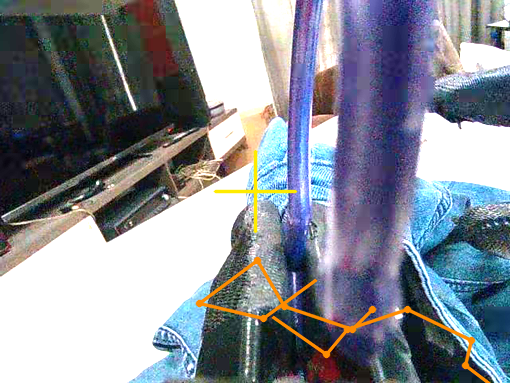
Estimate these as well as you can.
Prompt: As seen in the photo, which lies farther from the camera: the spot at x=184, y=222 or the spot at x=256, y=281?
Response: The spot at x=184, y=222

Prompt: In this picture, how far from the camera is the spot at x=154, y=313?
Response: Roughly 15.7 inches

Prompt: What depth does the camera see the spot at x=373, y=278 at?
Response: Roughly 2.5 inches

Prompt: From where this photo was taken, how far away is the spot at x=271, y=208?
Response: Roughly 3.1 inches

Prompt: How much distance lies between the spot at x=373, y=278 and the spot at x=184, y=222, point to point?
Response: Roughly 22.9 inches

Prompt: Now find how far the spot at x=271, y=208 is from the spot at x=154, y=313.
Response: Roughly 14.7 inches

